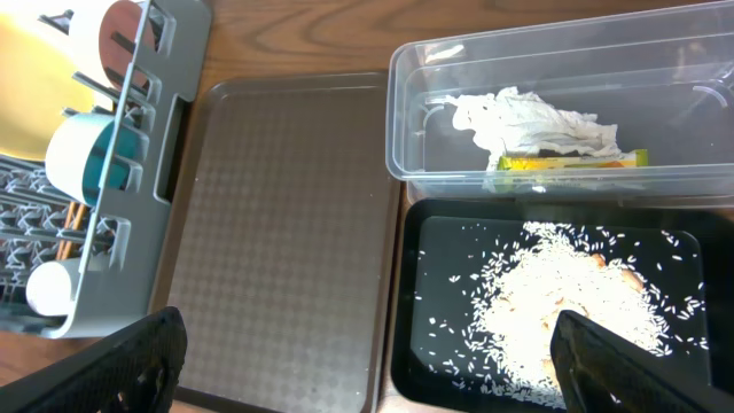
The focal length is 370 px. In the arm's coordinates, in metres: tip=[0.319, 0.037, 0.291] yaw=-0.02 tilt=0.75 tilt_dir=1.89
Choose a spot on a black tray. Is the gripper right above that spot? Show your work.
Black tray: at (424, 386)
Going straight down, the gripper lands at: (452, 318)
Error right in the picture ≈ -0.030 m
Error up in the picture ≈ -0.065 m
Picture right, in the arm's axes = (cos(yaw), sin(yaw)) = (cos(-0.02), sin(-0.02)) = (1.000, -0.020)
Picture up, in the arm's axes = (-sin(yaw), cos(yaw)) = (0.020, 1.000)
Move = error right · picture right + error up · picture up = -0.030 · (1.000, -0.020) + (-0.065) · (0.020, 1.000) = (-0.031, -0.064) m
Target = tip + move = (0.319, 0.037) + (-0.031, -0.064) = (0.288, -0.027) m
Distance to move = √((-0.031)² + (-0.064)²) = 0.071 m
Lined up (within 0.02 m)? 0.071 ≥ 0.02, so no
